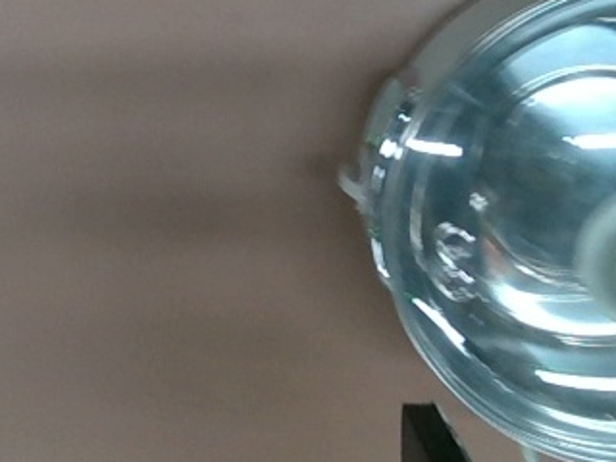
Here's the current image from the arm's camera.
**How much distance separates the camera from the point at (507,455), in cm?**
55.8cm

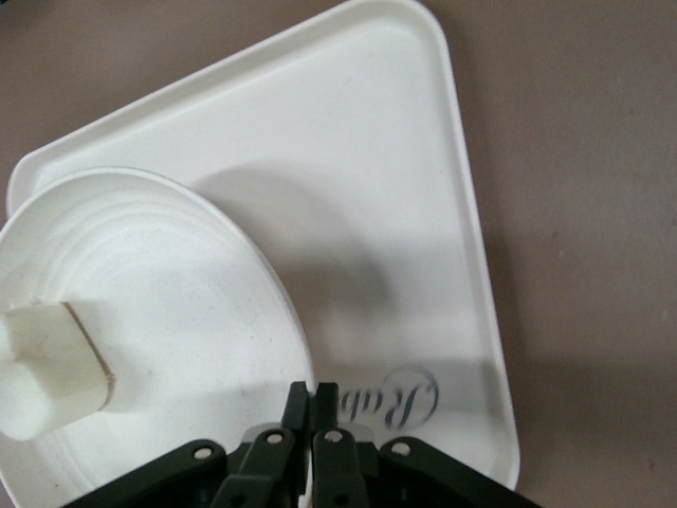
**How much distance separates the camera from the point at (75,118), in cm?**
27.0cm

